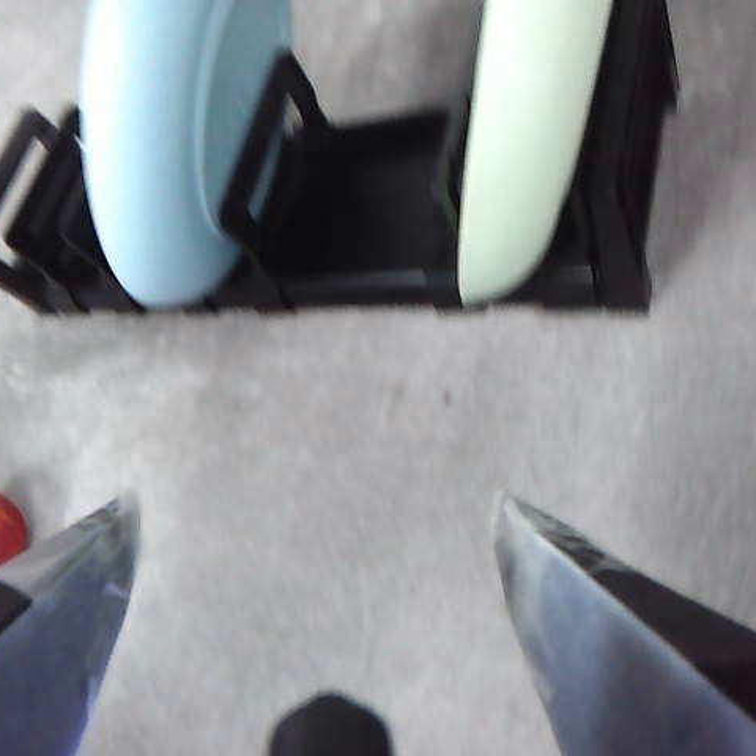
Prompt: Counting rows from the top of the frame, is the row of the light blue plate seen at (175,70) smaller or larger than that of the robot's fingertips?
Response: The row number is smaller for the light blue plate seen at (175,70).

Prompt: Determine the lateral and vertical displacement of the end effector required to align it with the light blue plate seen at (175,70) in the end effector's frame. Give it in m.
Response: The alignment correction needed for the light blue plate seen at (175,70) in gripper coordinates is 0.052 metres left and 0.082 metres up.

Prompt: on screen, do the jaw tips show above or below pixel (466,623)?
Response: The jaw tips appear above pixel (466,623) in the camera image.

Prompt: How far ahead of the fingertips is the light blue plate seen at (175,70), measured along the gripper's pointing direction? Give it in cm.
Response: 16.5 centimetres more.

